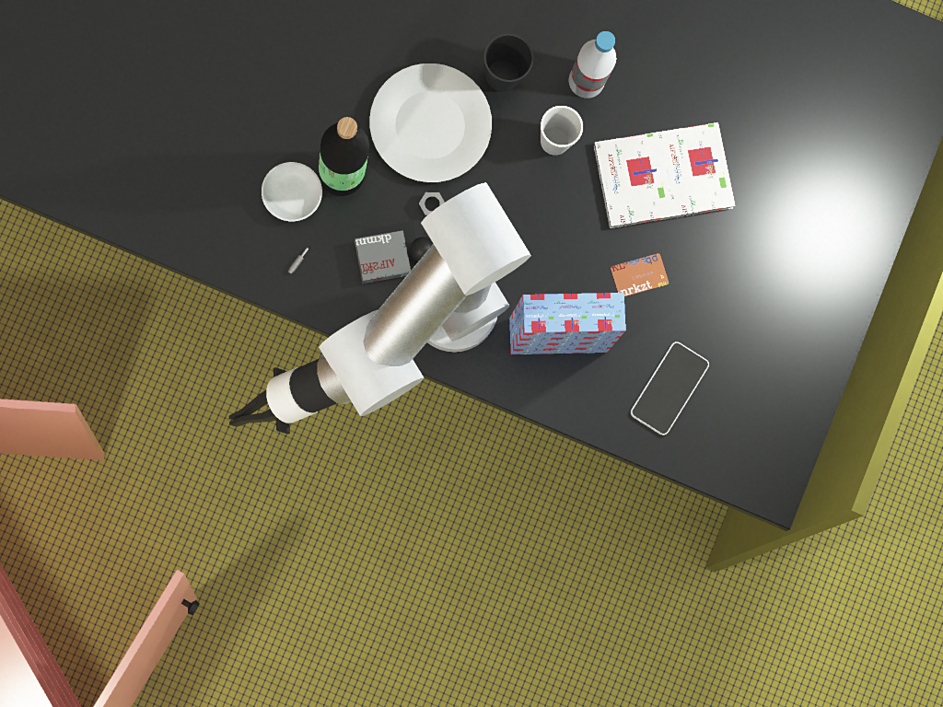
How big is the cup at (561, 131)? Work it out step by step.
Physical span ≈ 8.0 cm
Edges: (561, 106), (561, 153)
Span in pixels = 153 - 106 = 47 px
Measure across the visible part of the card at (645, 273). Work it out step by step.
Physical span ≈ 8.4 cm
Edges: (615, 282), (664, 268)
Span in pixels = sqrt((664 - 615)^2 + (282 - 268)^2) = 51 px
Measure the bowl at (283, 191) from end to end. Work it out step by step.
Physical span ≈ 9.7 cm
Edges: (261, 191), (321, 191)
Span in pixels = 321 - 261 = 60 px
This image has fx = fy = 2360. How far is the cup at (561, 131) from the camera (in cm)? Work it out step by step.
Distance = focal length * physical span / span in pixels = 2360 * 8.0 / 47 = 401.7 cm
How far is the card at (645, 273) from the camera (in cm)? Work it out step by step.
Distance = focal length * physical span / span in pixels = 2360 * 8.4 / 51 = 388.7 cm
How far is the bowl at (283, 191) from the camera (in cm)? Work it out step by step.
Distance = focal length * physical span / span in pixels = 2360 * 9.7 / 60 = 381.5 cm
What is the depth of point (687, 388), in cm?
385.6
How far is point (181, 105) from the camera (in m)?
3.870
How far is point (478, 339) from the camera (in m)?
3.813
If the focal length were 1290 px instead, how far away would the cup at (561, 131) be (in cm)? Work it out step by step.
Distance = focal length * physical span / span in pixels = 1290 * 8.0 / 47 = 219.6 cm
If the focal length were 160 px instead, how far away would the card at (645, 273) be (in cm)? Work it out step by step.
Distance = focal length * physical span / span in pixels = 160 * 8.4 / 51 = 26.4 cm
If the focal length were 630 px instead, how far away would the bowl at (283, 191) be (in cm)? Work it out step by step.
Distance = focal length * physical span / span in pixels = 630 * 9.7 / 60 = 101.8 cm
